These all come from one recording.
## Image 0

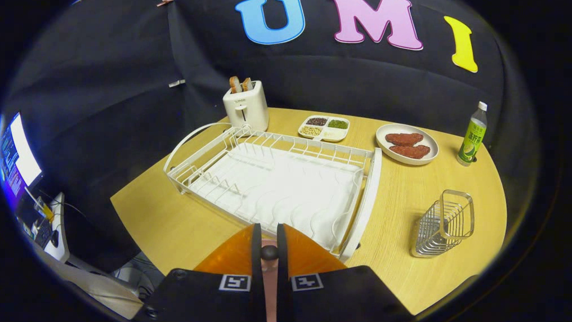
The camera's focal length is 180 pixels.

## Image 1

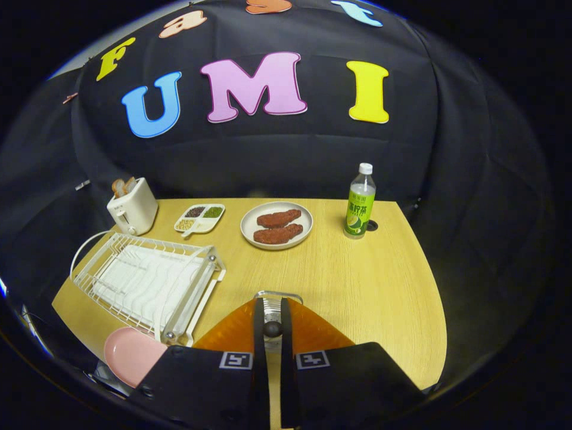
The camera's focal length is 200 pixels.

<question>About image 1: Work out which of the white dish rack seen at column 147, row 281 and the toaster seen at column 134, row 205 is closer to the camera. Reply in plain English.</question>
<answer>That would be the white dish rack.</answer>
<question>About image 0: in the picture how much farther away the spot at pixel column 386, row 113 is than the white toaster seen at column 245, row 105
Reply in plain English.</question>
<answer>The spot at pixel column 386, row 113 is farther by 137 millimetres.</answer>
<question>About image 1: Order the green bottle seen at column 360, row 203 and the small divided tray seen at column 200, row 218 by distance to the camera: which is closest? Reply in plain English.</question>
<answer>That's the green bottle.</answer>
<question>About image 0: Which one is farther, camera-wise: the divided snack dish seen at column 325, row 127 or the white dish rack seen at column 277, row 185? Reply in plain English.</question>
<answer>That would be the divided snack dish.</answer>
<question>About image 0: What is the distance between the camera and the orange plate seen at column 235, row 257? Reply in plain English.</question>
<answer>It's roughly 89 millimetres from the lens.</answer>
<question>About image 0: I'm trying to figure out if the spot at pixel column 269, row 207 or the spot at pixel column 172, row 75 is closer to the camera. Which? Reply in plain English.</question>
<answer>The spot at pixel column 269, row 207 is closer to the camera.</answer>
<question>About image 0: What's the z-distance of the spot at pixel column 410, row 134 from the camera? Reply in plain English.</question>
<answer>Around 470 millimetres.</answer>
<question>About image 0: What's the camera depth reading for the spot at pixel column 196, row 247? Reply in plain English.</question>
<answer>The camera is 266 millimetres from the spot at pixel column 196, row 247.</answer>
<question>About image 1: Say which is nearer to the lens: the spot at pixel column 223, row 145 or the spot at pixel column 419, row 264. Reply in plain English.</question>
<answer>The spot at pixel column 419, row 264 is nearer the lens.</answer>
